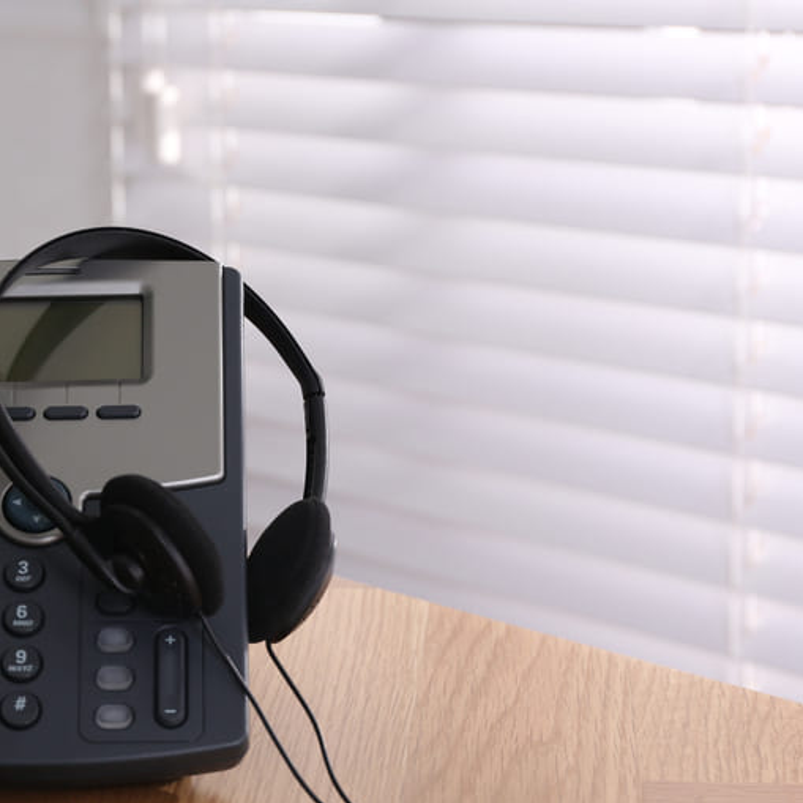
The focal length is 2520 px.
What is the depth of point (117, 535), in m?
0.811
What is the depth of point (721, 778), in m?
0.821
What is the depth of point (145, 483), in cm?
80.7
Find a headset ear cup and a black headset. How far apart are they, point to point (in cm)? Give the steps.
Headset ear cup: at (289, 570), depth ~ 83.2 cm
Black headset: at (141, 505), depth ~ 80.4 cm
Offset across the image ~ 5.4 cm
Depth offset = 83.2 - 80.4 = 2.8 cm
Distance = sqrt(offset across the image**2 + depth offset**2) = sqrt(5.4**2 + 2.8**2) = 6.1 cm
